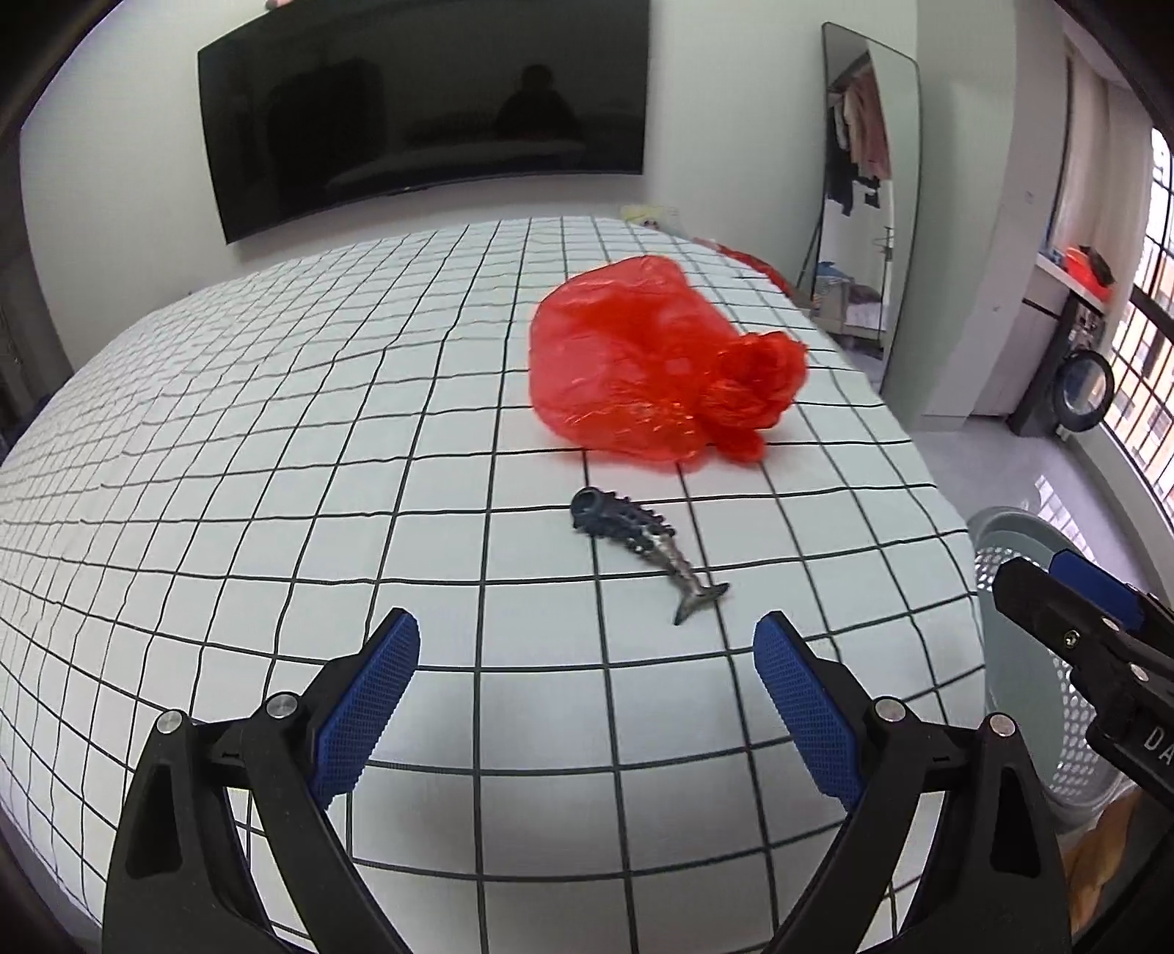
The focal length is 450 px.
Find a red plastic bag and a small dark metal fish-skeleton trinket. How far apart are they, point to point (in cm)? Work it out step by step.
Red plastic bag: pixel (637, 369), depth ≈ 20.1 cm
Small dark metal fish-skeleton trinket: pixel (596, 511), depth ≈ 18.8 cm
Difference in the image plane ≈ 6.7 cm
Depth difference = 20.1 - 18.8 = 1.3 cm
Total distance = sqrt(difference in the image plane^2 + depth difference^2) = sqrt(6.7^2 + 1.3^2) = 6.8 cm
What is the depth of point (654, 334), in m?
0.190
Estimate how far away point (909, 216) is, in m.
1.059
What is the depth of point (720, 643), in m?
0.160
